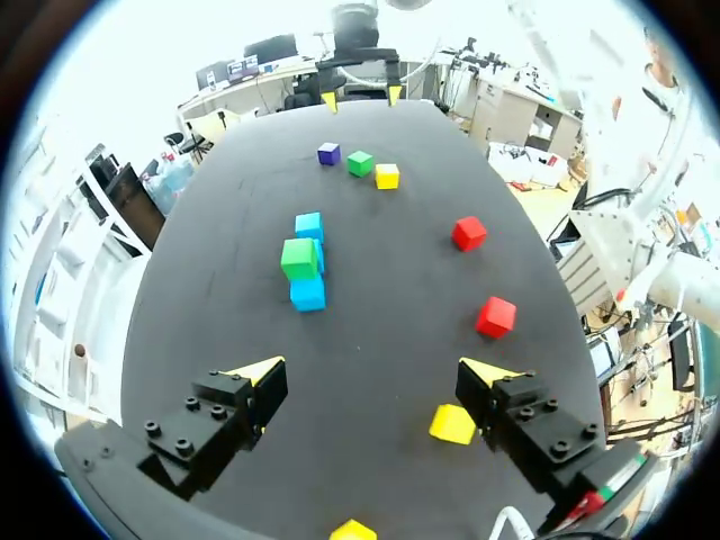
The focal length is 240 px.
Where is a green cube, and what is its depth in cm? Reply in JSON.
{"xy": [298, 261], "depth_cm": 21.2}
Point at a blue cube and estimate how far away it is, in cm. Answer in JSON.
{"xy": [306, 291], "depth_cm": 22.9}
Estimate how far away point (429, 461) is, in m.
0.167
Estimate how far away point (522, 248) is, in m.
0.297
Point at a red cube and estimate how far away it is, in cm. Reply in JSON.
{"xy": [496, 321], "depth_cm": 21.0}
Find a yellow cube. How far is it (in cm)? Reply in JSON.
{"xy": [386, 171], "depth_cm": 33.4}
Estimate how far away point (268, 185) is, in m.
0.374
